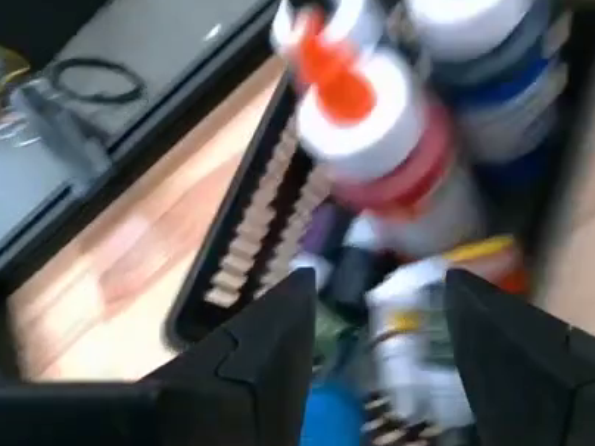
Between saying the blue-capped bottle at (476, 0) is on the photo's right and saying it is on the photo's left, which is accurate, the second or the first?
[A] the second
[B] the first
B
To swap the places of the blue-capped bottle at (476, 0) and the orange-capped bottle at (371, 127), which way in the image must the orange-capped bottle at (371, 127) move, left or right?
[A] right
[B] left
A
